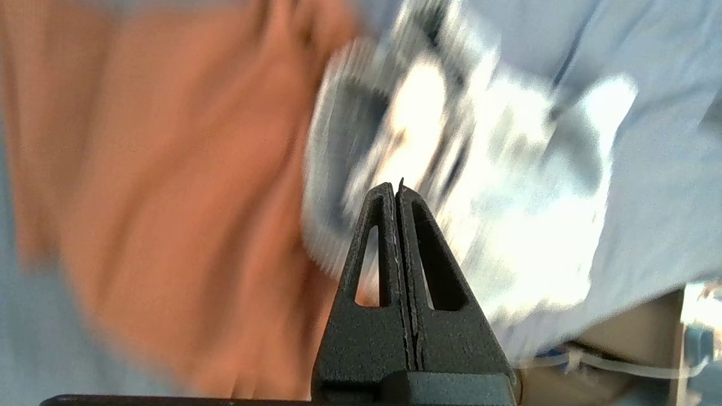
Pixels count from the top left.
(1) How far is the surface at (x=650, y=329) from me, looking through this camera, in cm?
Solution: 113.0cm.
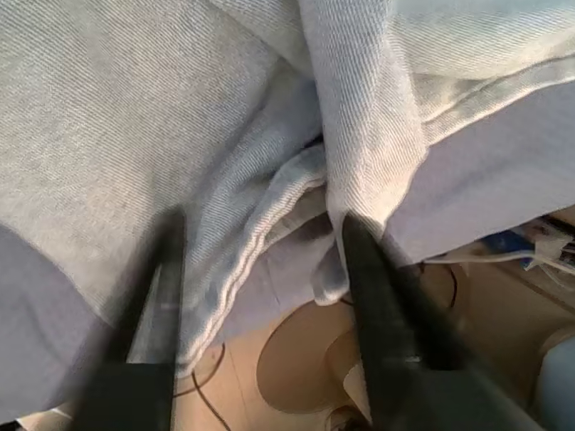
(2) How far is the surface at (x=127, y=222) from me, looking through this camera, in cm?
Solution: 16.6cm.
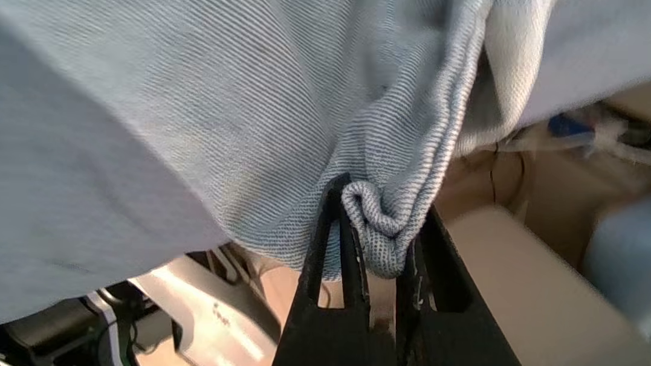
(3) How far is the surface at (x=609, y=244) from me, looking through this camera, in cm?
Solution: 82.6cm.
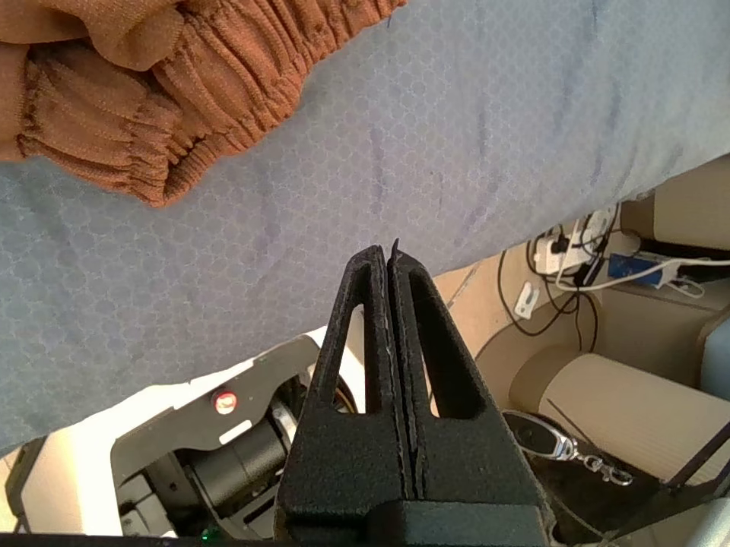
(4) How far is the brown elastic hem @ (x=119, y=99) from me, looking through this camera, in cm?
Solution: 12.1cm.
